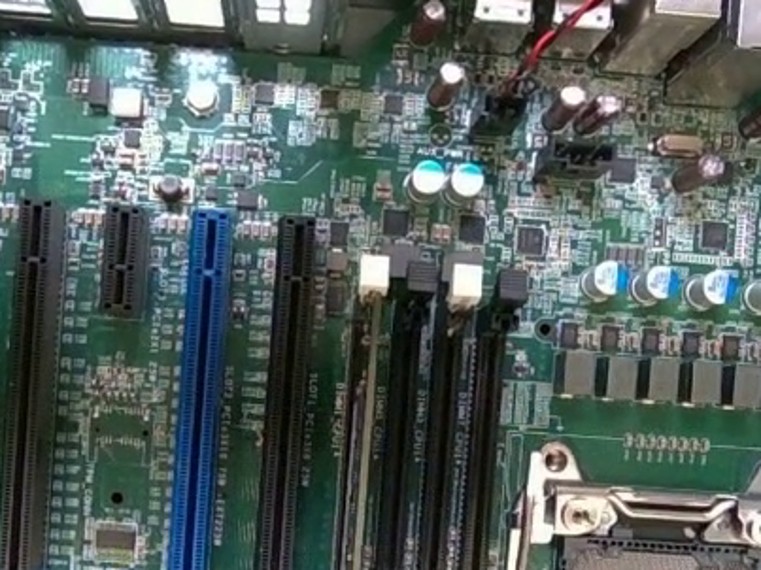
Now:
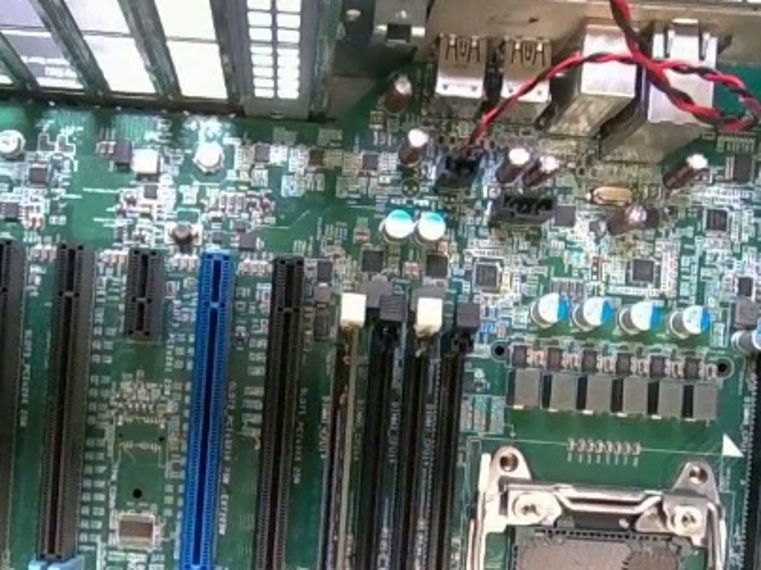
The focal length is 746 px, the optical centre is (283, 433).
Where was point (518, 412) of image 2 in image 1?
[566, 402]
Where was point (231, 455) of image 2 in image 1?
[228, 453]
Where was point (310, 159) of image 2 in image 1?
[322, 101]
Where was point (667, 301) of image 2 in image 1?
[742, 270]
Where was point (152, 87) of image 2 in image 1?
[133, 13]
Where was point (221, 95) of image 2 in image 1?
[217, 21]
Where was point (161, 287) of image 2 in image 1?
[145, 253]
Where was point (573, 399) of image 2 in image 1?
[633, 386]
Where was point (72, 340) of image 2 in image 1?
[38, 315]
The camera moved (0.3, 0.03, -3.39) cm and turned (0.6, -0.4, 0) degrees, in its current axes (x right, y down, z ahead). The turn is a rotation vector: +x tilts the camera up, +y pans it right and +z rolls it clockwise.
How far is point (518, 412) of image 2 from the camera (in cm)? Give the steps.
Same point in image 1: (566, 402)
Lens distortion: small
Corrected for the turn = (566, 402) rotated by (-0.6, 0.4, 0) degrees = (572, 410)
Parallax in x = 572 - 518 = 54 px
Pixels from centre = 572 - 283 = 289 px
Depth = (focal length * move right - pixels from centre * move ahead) / parallax = (746 * 0.3 - 289 * (-3.39)) / 54 = (223.8 - (-979.71)) / 54 = 1203.51 / 54 = 22.3 cm
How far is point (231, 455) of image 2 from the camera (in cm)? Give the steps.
Same point in image 1: (228, 453)
Lens distortion: small
Corrected for the turn = (228, 453) rotated by (-0.6, 0.4, 0) degrees = (233, 461)
Parallax in y = 461 - 455 = 6 px, too small to triangulate
Estimated depth ~ 21.9 cm
